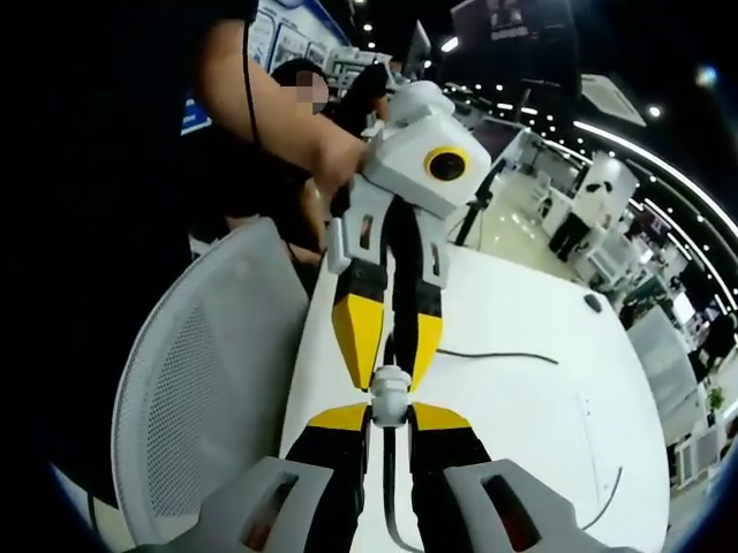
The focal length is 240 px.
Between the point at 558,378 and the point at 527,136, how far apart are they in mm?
6318

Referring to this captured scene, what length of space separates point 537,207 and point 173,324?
4.95 meters

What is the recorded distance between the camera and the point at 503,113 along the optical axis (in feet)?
13.38

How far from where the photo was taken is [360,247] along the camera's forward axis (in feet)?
0.44

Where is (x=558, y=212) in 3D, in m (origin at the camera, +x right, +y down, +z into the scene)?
(2.934, -1.222, 3.093)

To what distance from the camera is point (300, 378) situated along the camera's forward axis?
12.09 inches

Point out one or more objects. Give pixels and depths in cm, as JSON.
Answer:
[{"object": "gland", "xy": [391, 395], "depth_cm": 11.3}]

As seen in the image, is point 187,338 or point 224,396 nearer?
point 187,338

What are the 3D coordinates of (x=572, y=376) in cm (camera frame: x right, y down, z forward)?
(45.1, 21.0, 41.2)

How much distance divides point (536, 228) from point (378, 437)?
4415 mm

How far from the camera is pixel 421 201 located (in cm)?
15.8

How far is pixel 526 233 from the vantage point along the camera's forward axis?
3.21 meters

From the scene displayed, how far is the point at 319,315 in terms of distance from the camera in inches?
15.50

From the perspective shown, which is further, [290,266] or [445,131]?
[290,266]

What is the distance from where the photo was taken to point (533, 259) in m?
2.66

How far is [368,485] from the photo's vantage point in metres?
0.22

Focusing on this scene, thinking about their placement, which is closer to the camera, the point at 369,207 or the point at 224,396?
the point at 369,207

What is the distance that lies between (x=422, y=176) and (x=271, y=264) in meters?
0.26
